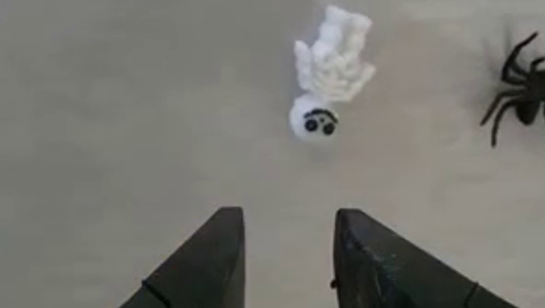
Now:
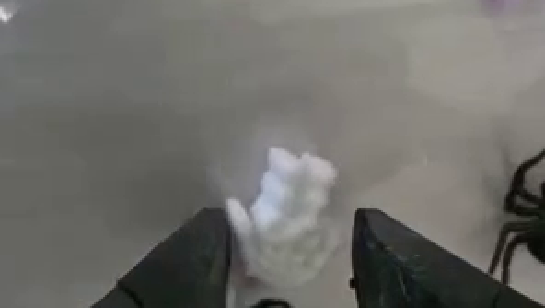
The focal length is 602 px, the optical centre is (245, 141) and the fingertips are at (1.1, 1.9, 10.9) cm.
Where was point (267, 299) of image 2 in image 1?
[318, 108]
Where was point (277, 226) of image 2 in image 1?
[329, 57]
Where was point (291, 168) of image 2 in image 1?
[342, 20]
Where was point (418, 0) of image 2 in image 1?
out of view
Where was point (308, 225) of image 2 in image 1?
[350, 60]
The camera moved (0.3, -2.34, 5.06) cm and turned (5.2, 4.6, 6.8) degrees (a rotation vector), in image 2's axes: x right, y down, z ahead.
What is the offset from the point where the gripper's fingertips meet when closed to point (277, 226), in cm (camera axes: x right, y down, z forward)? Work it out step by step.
In image 1: (329, 57)
Lens distortion: small
With the camera's turn undone = (329, 57) rotated by (-5.2, -4.6, -6.8) degrees = (273, 106)
Shift in y = 106 - 226 = -120 px
Pixels from centre = 106 - 141 = -35 px
Depth = (focal length * move down - pixels from centre * move ahead) / shift = (602 * (-2.34) - (-35) * 5.06) / (-120) = (-1408.68 - (-177.1)) / (-120) = -1231.58 / (-120) = 10.3 cm
Right of the camera = (x - centre x) * depth / focal length = (277 - 245) * 10.3 / 602 = 0.5 cm
Down from the camera = (y - centre y) * depth / focal length = (226 - 141) * 10.3 / 602 = 1.5 cm
From the fingertips = (right, down, depth) - fingertips = (0.5, 1.5, 10.3) - (1.1, 1.9, 10.9) = (-0.6, -0.4, -0.6) cm
Between the fingers? yes
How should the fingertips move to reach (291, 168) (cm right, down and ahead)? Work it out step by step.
In image 1: (342, 20)
Lens distortion: small
With the camera's turn undone = (342, 20) rotated by (-5.2, -4.6, -6.8) degrees = (281, 69)
Shift in y = 69 - 168 = -99 px
Pixels from centre = 69 - 141 = -72 px
Depth = (focal length * move down - pixels from centre * move ahead) / shift = (602 * (-2.34) - (-72) * 5.06) / (-99) = (-1408.68 - (-364.32)) / (-99) = -1044.36 / (-99) = 10.5 cm
Right of the camera = (x - centre x) * depth / focal length = (291 - 245) * 10.5 / 602 = 0.8 cm
Down from the camera = (y - centre y) * depth / focal length = (168 - 141) * 10.5 / 602 = 0.5 cm
From the fingertips = (right, down, depth) - fingertips = (0.8, 0.5, 10.5) - (1.1, 1.9, 10.9) = (-0.3, -1.4, -0.4) cm
Between the fingers? maybe
